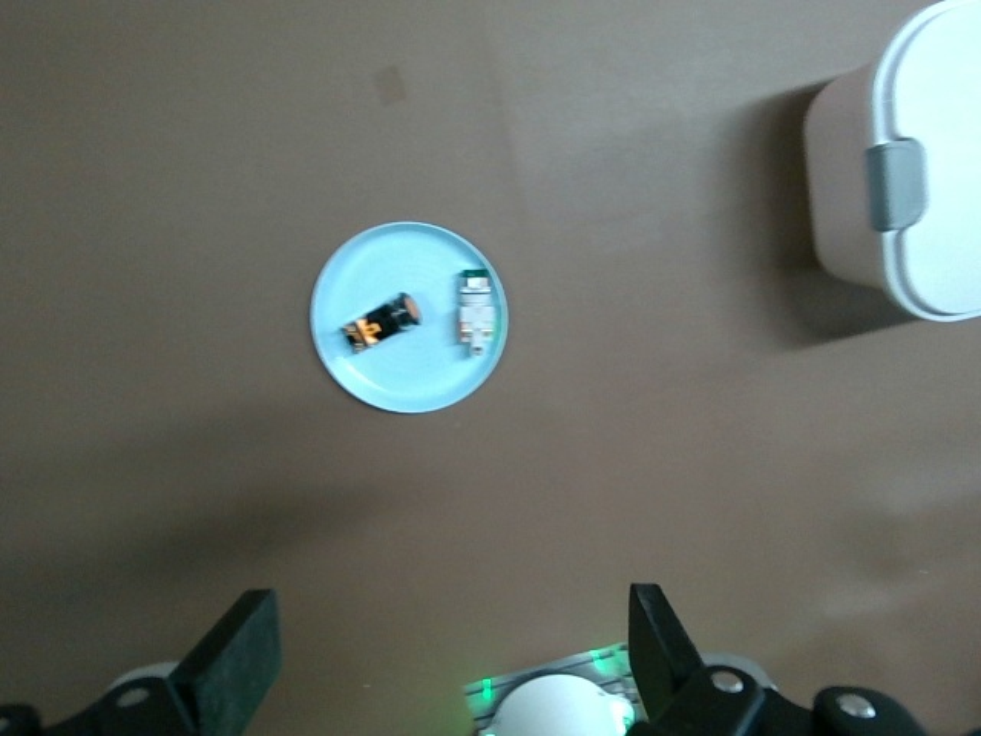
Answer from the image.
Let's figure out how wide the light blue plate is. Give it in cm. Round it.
19 cm

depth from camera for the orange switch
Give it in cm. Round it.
56 cm

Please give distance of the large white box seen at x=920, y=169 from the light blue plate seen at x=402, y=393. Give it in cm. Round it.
48 cm

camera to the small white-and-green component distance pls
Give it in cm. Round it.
56 cm

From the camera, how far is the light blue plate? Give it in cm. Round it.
60 cm

